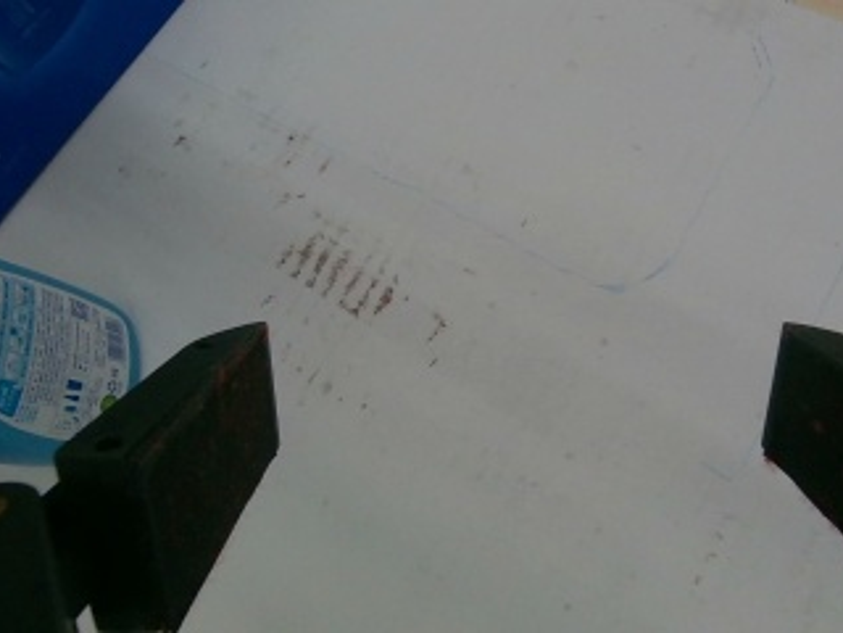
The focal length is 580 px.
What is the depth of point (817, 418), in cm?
8.3
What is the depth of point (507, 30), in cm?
43.6
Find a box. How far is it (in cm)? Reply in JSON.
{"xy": [17, 61], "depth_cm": 40.1}
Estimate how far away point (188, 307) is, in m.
0.399
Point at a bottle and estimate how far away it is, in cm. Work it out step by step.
Pixel: (22, 346)
Edges: (23, 270), (23, 462)
Apparent size = 462 - 270 = 192 px
True size ~ 10.5 cm
Depth = focal length * true size / apparent size = 580 * 10.5 / 192 = 31.7 cm
